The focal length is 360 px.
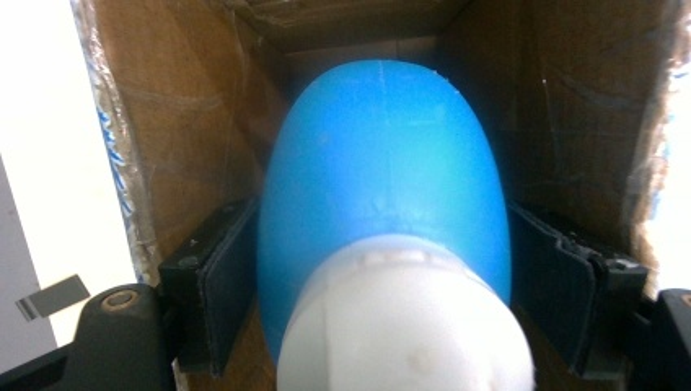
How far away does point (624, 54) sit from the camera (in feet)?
0.219

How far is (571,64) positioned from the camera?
0.082 m

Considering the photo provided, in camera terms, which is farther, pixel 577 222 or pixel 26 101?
pixel 26 101

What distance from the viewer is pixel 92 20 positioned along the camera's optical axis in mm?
61

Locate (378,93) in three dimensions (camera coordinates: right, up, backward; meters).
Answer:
(0.007, 0.021, -0.073)

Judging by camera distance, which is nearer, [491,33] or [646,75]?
[646,75]

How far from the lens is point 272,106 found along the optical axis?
16.6 centimetres

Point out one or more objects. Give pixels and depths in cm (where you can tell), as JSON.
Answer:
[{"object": "brown box walls", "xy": [183, 123], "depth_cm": 8.6}, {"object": "blue bottle", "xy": [383, 171], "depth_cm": 6.7}, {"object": "white cap", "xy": [403, 325]}]

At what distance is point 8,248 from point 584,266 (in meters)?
0.368

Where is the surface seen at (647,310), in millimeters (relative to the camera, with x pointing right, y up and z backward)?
(53, -20, -61)

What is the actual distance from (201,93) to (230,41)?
34 millimetres

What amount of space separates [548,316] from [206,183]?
0.082 meters

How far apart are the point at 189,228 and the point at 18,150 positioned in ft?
0.901

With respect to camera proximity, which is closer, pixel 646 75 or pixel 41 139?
pixel 646 75

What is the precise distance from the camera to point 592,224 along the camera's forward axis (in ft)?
0.229

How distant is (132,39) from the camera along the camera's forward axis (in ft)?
0.230

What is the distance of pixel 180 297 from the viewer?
0.211 feet

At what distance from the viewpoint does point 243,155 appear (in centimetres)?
12.3
